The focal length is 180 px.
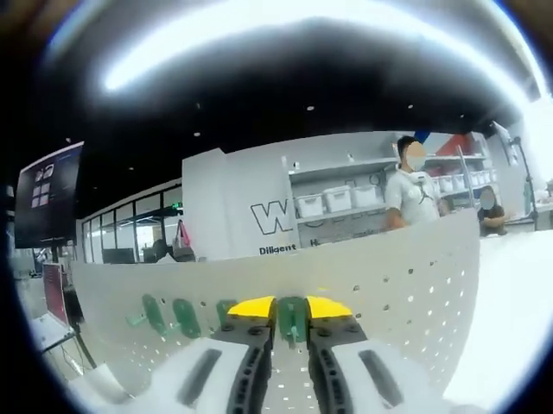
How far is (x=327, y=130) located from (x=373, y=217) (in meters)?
1.559

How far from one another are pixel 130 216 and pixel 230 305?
5207 mm

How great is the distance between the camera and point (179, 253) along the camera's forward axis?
220.8cm

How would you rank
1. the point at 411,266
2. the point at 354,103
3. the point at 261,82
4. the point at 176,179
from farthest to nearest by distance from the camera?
the point at 176,179 > the point at 354,103 > the point at 261,82 > the point at 411,266

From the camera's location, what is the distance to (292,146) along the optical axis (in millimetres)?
2784

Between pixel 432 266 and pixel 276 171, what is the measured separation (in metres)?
2.721

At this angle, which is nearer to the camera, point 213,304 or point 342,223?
point 213,304

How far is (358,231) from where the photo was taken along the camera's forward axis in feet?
7.471

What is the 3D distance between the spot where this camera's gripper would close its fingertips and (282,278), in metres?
0.017

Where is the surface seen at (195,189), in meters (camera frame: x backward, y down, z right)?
(-2.617, -0.356, -1.451)

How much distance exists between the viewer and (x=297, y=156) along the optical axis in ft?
9.040

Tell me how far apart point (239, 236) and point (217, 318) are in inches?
101.89

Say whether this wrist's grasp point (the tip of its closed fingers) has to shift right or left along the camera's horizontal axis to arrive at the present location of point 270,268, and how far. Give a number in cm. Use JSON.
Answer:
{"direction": "left", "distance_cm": 2.4}

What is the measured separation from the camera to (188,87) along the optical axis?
4.667ft

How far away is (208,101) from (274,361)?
2334 mm

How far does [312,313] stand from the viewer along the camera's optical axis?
92 mm

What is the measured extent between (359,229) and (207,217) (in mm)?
2149

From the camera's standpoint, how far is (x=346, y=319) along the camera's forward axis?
81mm

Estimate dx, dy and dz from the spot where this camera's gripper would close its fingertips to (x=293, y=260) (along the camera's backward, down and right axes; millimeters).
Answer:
(-5, -19, -7)

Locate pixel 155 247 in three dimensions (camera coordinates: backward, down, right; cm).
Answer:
(-181.8, 45.4, -165.9)

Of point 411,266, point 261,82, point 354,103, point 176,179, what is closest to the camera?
point 411,266

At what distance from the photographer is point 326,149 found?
9.009ft

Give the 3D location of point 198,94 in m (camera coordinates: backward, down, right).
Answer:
(-1.563, -1.324, -1.005)

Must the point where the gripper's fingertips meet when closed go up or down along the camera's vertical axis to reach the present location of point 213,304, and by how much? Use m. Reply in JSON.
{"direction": "down", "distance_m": 0.023}

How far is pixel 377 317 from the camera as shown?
0.401 ft

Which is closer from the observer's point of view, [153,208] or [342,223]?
[342,223]
